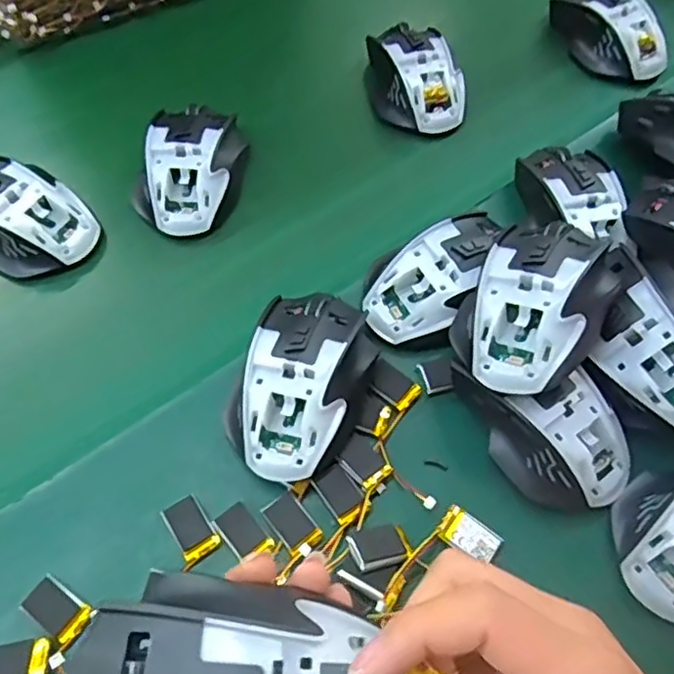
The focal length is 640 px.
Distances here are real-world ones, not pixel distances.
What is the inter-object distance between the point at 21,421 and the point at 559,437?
1.112ft

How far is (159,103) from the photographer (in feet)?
2.74

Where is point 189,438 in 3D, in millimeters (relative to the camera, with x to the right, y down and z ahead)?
(-86, 59, 368)

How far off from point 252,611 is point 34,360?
0.29m

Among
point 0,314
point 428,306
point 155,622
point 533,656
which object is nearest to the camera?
point 533,656

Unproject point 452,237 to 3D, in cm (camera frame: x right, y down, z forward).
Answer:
(7.3, -6.2, 40.1)

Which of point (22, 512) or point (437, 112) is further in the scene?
point (437, 112)

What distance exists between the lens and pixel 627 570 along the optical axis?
1.088 ft

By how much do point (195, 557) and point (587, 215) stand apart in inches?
12.57

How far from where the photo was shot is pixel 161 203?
0.45 meters

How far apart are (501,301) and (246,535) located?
0.606 ft

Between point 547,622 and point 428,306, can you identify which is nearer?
point 547,622

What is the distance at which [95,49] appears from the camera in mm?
778

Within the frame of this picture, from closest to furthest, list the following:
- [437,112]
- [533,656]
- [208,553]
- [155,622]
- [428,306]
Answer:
[533,656]
[155,622]
[208,553]
[428,306]
[437,112]

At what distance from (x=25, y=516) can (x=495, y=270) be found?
288 millimetres

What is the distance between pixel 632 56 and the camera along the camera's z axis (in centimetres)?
53.8

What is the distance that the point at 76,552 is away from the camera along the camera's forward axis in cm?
33.8

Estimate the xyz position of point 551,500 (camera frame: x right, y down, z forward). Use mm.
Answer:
(117, 89, 346)

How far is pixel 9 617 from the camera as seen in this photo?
318 millimetres

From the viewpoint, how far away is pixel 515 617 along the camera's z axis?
191mm

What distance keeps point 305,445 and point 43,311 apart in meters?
0.23

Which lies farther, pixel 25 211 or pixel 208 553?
pixel 25 211

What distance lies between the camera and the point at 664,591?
324 mm
